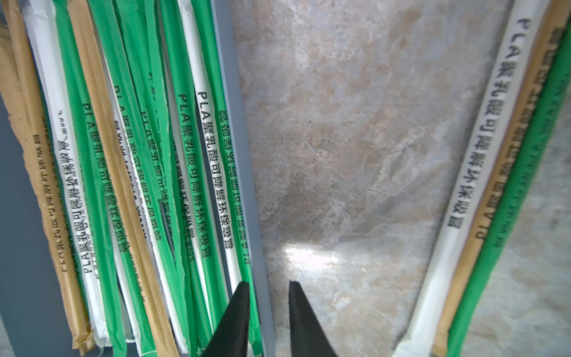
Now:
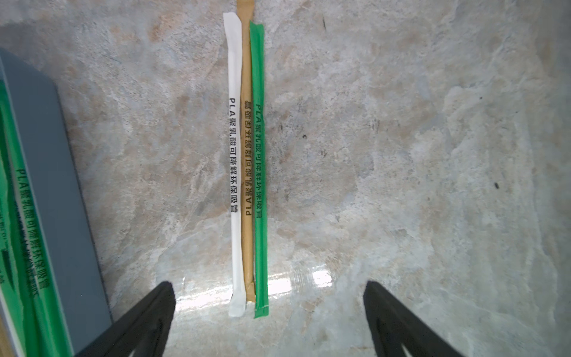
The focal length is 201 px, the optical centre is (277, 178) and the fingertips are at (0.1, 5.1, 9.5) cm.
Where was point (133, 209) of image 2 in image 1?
[287, 184]
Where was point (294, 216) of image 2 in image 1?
[556, 257]
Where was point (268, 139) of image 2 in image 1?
[562, 115]
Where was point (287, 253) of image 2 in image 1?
[516, 307]
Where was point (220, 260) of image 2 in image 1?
[397, 285]
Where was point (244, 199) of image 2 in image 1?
[481, 211]
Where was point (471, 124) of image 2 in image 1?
out of view
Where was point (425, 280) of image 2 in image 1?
out of view
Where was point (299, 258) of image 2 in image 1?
[536, 321]
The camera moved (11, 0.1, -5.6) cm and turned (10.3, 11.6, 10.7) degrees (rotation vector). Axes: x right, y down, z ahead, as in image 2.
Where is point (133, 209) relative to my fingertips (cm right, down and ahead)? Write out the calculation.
Match in image 1: (287, 184)
Lens distortion: small
Without the rotation = (287, 184) rotated by (-10.3, -11.6, -10.7) degrees = (250, 223)
Parallax in x = 250 - 133 = 117 px
Pixels from centre = 250 - 277 = -27 px
Depth = (focal length * move right - pixels from centre * move ahead) / parallax = (201 * 11 - (-27) * (-5.6)) / 117 = (2211 - 151.2) / 117 = 2059.8 / 117 = 17.6 cm
Right of the camera ~ -12.6 cm
Down from the camera ~ 2.5 cm
Offset = (right, down, depth) - fingertips = (-12.6, 2.5, 17.6) - (0.1, 5.1, 9.5) = (-12.7, -2.6, 8.1) cm
Would the fingertips close on that exact spot? no
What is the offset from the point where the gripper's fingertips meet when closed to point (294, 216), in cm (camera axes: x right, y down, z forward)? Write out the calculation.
Match in image 1: (556, 257)
Lens distortion: small
Without the rotation = (556, 257) rotated by (-10.3, -11.6, -10.7) degrees = (483, 236)
Parallax in x = 483 - 294 = 189 px
Pixels from centre = 483 - 277 = 206 px
Depth = (focal length * move right - pixels from centre * move ahead) / parallax = (201 * 11 - 206 * (-5.6)) / 189 = (2211 - (-1153.6)) / 189 = 3364.6 / 189 = 17.8 cm
Right of the camera ~ 1.6 cm
Down from the camera ~ 3.1 cm
Offset = (right, down, depth) - fingertips = (1.6, 3.1, 17.8) - (0.1, 5.1, 9.5) = (1.5, -2.0, 8.3) cm
Would the fingertips close on that exact spot? no
